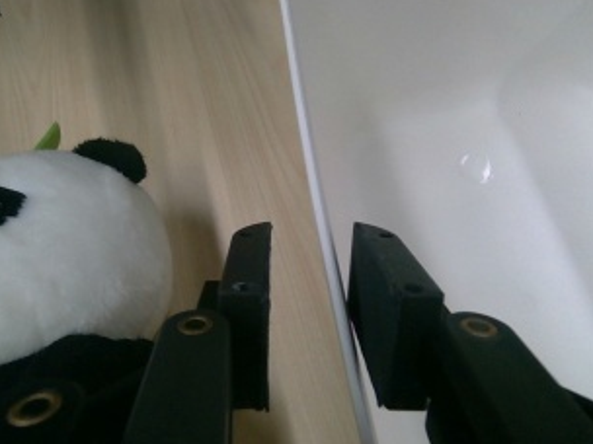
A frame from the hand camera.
depth at the panda at (22, 256) (m): 0.149
farther of the surface at (435, 111) and the surface at (77, 160): surface at (435, 111)
the surface at (203, 322) or the surface at (387, 217) farther away: surface at (387, 217)
less depth (the bin at (539, 187) vs the surface at (10, 92)): bin at (539, 187)
camera depth of the surface at (272, 213) (m): 0.252
